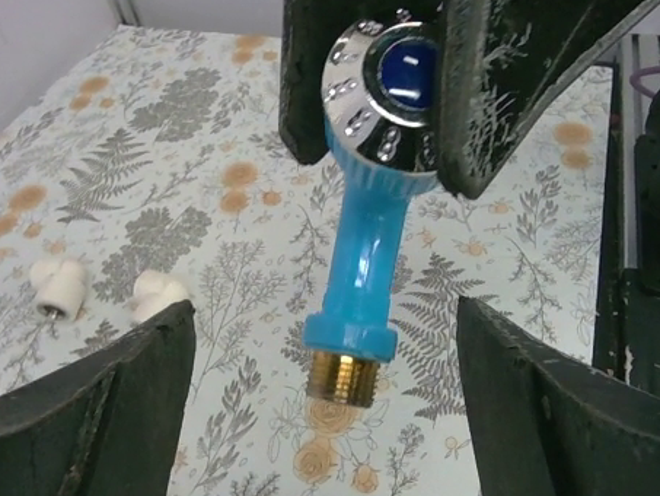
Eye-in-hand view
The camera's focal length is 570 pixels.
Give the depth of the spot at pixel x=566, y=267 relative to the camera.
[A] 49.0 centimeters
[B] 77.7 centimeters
[A]
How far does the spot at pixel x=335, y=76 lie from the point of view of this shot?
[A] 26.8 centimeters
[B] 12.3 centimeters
[B]
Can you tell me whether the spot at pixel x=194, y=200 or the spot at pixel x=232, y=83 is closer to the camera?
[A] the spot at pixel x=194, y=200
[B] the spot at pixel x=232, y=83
[A]
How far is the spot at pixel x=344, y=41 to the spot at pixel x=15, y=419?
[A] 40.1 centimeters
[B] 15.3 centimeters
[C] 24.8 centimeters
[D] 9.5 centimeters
[D]
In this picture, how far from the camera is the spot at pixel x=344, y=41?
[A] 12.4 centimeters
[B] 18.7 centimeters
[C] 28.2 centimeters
[A]
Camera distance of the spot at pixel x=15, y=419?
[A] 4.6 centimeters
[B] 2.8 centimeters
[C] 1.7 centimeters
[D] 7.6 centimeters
[D]
